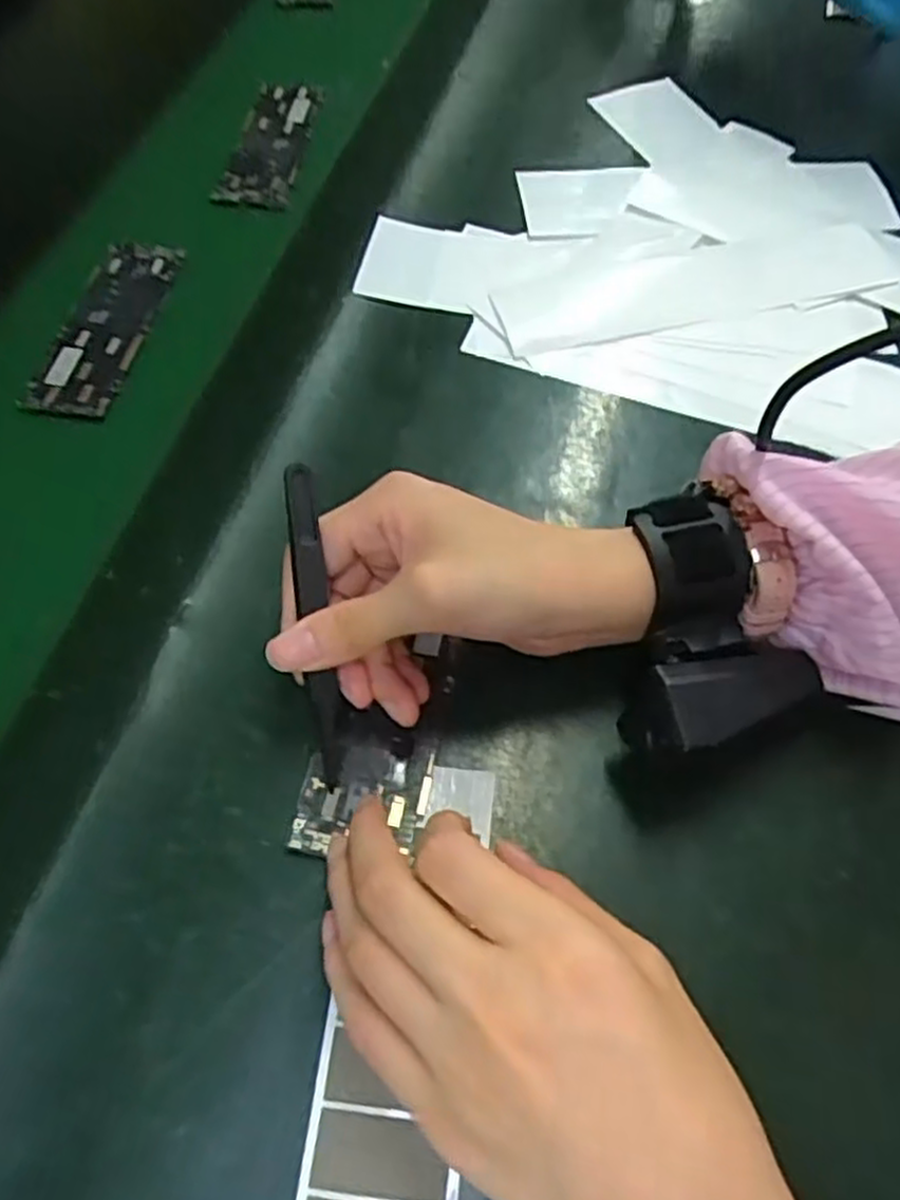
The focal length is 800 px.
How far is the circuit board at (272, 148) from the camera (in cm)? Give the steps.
Endpoints: (292, 85), (248, 208)
Real size ≈ 8.0 cm
Size in pixels = √((292 − 248)² + (208 − 85)²) = 131 px
Depth = focal length × real size / size in pixels = 800 × 8.0 / 131 = 48.9 cm
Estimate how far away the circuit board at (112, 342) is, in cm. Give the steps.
Endpoints: (160, 246), (59, 417)
Real size ≈ 10.2 cm
Size in pixels = √((160 − 59)² + (417 − 246)²) = 199 px
Depth = focal length × real size / size in pixels = 800 × 10.2 / 199 = 41.0 cm
